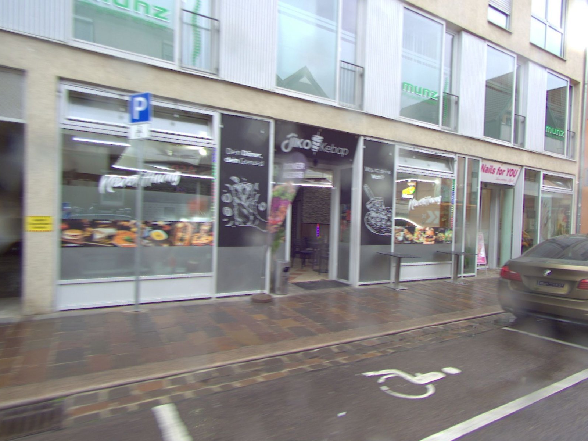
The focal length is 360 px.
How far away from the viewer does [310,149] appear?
7343mm

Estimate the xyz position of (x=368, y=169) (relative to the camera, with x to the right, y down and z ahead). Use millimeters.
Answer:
(1652, -1086, 8055)

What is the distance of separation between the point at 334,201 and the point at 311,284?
6.59 feet

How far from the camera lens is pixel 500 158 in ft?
34.6

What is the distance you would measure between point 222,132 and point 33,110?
2.65 metres

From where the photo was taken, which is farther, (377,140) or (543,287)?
(377,140)

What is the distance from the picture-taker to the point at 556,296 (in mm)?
4915

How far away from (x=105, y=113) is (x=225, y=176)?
6.76ft

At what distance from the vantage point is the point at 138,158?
209 inches

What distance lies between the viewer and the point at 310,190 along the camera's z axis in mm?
12791

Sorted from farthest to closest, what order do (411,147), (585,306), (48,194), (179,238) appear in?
(411,147)
(179,238)
(48,194)
(585,306)

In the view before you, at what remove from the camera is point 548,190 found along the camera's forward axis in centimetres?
1339

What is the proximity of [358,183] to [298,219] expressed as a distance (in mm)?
5297

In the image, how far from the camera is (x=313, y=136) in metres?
7.33

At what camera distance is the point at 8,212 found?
1028 centimetres

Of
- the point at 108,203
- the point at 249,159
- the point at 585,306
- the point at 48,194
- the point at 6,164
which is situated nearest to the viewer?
the point at 585,306

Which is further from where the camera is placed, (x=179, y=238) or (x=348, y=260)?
(x=348, y=260)

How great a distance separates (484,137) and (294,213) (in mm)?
6668

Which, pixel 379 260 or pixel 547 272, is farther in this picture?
pixel 379 260

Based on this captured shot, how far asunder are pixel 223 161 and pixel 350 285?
3679 mm

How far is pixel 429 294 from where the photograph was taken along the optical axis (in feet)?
30.0

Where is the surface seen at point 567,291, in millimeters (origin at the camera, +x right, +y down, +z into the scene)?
(3687, 919, 4829)

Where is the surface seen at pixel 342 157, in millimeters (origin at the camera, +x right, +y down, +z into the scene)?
(1095, -1364, 8180)
